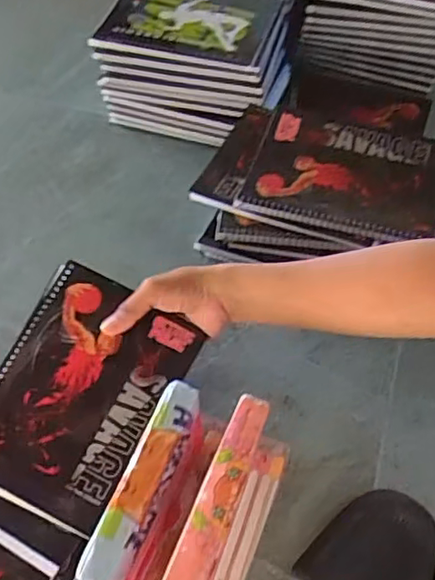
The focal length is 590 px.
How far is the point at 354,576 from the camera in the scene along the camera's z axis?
1.452 feet

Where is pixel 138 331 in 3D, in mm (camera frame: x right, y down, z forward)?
(-71, 38, 534)

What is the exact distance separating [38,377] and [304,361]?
258 millimetres

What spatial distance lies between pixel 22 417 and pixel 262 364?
0.765ft

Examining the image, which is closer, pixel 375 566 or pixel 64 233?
pixel 375 566

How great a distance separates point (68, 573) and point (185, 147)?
0.544 meters

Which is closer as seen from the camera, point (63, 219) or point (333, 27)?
point (63, 219)

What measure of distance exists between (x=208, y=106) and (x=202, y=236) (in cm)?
17.6

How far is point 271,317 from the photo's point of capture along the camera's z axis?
1.674 feet

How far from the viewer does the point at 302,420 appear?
555 millimetres

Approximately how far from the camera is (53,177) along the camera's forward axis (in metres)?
0.754

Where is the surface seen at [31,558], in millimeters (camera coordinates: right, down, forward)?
(-146, 210, 458)

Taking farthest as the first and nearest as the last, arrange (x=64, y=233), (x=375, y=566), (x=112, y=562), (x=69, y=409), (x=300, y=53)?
1. (x=300, y=53)
2. (x=64, y=233)
3. (x=69, y=409)
4. (x=375, y=566)
5. (x=112, y=562)

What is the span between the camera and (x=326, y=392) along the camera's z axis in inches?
22.61

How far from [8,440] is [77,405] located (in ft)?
0.202

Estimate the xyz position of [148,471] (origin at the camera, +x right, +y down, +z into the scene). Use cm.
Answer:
(-4.7, 12.5, 40.3)

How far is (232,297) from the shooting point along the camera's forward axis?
0.510 metres

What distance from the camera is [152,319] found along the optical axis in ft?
1.745

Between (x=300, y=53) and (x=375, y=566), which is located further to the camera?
(x=300, y=53)

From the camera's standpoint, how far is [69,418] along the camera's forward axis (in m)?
0.497

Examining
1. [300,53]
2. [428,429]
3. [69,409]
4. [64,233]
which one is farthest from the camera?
[300,53]

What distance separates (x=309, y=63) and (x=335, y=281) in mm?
473

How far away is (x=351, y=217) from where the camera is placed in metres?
0.588
